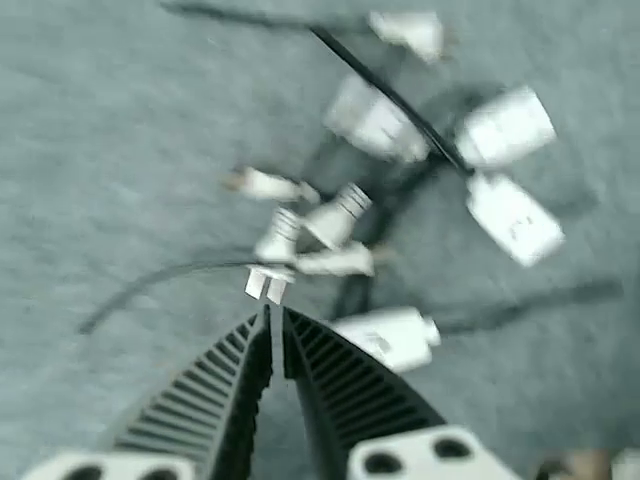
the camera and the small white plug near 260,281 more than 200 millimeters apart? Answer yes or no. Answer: Yes
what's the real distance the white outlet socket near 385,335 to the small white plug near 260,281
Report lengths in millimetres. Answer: Close to 78 millimeters.
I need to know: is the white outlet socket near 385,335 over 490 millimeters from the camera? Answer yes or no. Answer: No
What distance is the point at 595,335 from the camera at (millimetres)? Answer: Roughly 286 millimeters from the viewpoint.
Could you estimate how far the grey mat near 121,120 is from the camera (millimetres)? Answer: Roughly 261 millimeters.
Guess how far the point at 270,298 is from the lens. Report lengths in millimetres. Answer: I'd estimate 264 millimeters.
